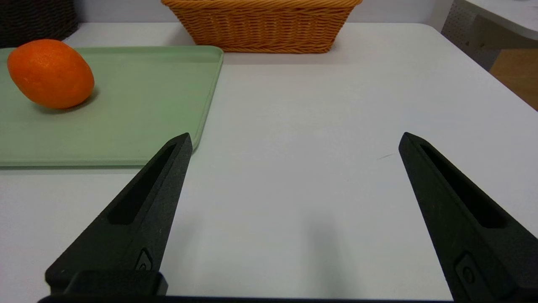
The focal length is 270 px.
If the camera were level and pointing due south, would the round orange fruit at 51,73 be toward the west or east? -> east
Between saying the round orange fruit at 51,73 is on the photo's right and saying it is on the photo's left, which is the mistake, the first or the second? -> the first
